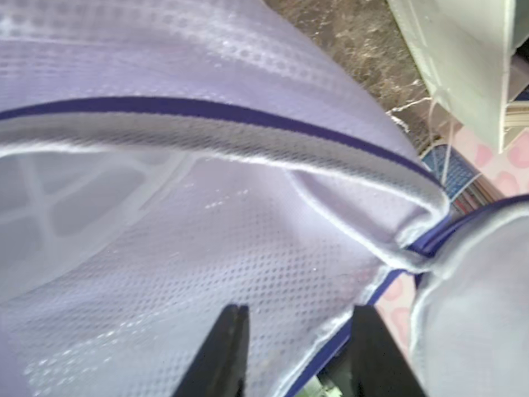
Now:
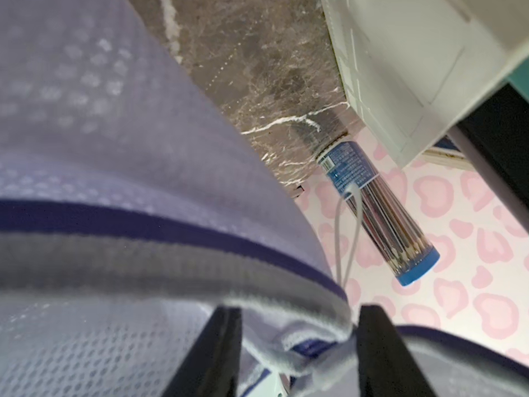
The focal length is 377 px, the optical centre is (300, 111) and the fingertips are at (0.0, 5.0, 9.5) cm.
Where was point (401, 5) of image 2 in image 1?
out of view
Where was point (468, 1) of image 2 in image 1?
out of view
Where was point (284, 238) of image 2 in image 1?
[360, 128]
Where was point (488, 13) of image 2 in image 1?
out of view
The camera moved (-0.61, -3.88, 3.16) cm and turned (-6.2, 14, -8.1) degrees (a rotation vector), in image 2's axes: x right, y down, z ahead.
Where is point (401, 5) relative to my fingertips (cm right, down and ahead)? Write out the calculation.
Match in image 1: out of view, so can't triangulate
Estimated depth ≈ 10.8 cm
Right of the camera ≈ 2.9 cm
Down from the camera ≈ -2.8 cm
Offset = (right, down, depth) - fingertips = (2.9, -2.8, 10.8) - (0.0, 5.0, 9.5) = (2.9, -7.8, 1.3) cm
Between the fingers? no
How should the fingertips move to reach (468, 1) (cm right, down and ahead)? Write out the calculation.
Match in image 1: out of view, so can't triangulate
Estimated depth ≈ 8.1 cm
Right of the camera ≈ 3.6 cm
Down from the camera ≈ -2.2 cm
Offset = (right, down, depth) - fingertips = (3.6, -2.2, 8.1) - (0.0, 5.0, 9.5) = (3.6, -7.2, -1.4) cm
Between the fingers? no
